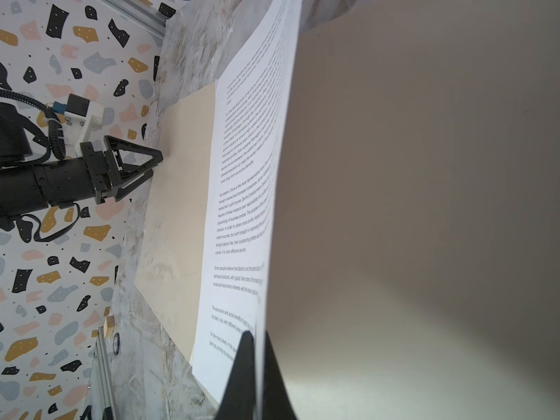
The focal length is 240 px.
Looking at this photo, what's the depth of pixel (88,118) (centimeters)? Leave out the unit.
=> 31.7
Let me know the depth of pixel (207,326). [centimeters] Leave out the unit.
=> 22.6
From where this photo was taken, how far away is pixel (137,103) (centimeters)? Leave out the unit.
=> 52.3
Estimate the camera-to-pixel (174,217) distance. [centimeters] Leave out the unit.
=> 32.7
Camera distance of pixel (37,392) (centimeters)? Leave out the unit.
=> 52.5
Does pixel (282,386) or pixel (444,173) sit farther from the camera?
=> pixel (444,173)
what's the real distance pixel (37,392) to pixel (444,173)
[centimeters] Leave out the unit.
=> 90.6
